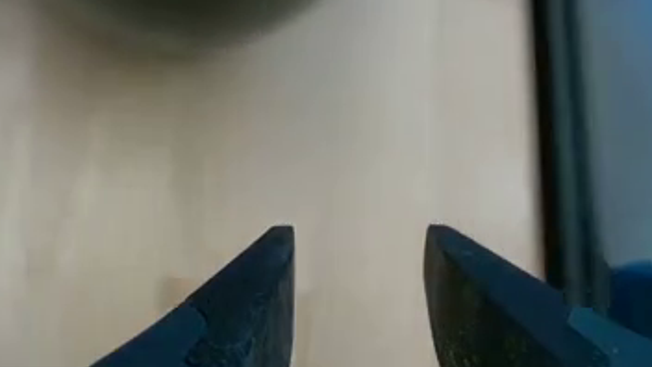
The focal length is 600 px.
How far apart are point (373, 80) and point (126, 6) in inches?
4.14

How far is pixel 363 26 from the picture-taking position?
0.736 ft

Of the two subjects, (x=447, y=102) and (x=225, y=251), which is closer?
(x=225, y=251)

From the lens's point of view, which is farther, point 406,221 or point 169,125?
point 406,221

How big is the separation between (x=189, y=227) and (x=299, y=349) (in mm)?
51

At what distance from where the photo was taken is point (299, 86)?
20.8 centimetres

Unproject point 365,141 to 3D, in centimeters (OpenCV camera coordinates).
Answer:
(1.4, -1.5, 21.4)

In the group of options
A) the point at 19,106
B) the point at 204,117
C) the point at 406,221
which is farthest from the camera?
the point at 406,221

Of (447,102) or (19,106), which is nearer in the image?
(19,106)

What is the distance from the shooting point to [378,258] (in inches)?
8.17

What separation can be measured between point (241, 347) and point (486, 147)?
18.9 cm

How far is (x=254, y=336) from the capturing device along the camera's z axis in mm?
68

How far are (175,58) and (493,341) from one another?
0.147 metres

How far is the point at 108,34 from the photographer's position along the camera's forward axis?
0.606 feet

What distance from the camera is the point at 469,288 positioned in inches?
3.31

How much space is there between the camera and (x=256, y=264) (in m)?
0.088

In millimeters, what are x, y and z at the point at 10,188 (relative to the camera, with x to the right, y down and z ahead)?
(-89, 1, 165)

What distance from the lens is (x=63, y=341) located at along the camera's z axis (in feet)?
0.538

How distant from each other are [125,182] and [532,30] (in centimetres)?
18.6

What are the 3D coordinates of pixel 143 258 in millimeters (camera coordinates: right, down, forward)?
(-54, 22, 176)

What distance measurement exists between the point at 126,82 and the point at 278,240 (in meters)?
0.109

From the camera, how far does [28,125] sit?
0.559ft

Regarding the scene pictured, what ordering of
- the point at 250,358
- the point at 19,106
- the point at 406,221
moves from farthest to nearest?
the point at 406,221
the point at 19,106
the point at 250,358
